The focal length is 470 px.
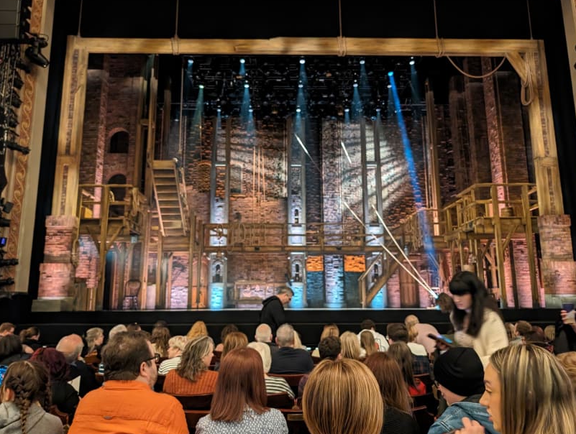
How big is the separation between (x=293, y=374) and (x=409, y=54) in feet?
27.7

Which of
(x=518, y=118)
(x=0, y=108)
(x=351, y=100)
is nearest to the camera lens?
(x=0, y=108)

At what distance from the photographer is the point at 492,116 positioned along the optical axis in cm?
1449

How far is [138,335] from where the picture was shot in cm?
221

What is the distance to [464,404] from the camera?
170 cm

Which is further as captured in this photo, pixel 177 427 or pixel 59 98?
pixel 59 98

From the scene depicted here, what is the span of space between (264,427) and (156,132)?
1685 cm

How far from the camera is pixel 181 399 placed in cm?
285

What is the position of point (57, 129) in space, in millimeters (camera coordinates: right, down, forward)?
(-4544, -1721, 9285)

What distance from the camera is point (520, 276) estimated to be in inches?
542

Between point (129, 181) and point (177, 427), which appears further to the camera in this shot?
point (129, 181)

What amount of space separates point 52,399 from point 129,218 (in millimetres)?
9636

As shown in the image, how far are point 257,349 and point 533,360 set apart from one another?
2.76 meters

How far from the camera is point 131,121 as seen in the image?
53.8ft

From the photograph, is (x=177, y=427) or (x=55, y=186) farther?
(x=55, y=186)

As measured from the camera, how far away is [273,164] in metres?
18.2

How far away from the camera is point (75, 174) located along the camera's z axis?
9308 millimetres

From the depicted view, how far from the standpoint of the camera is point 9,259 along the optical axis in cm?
767

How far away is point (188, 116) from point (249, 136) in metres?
2.48

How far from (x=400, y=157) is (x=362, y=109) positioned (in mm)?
2373

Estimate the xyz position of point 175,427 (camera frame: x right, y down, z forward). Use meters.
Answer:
(-0.47, 0.88, 1.98)

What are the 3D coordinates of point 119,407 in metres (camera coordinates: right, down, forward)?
(-0.70, 0.79, 1.98)

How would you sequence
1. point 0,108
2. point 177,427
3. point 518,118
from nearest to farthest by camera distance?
point 177,427, point 0,108, point 518,118
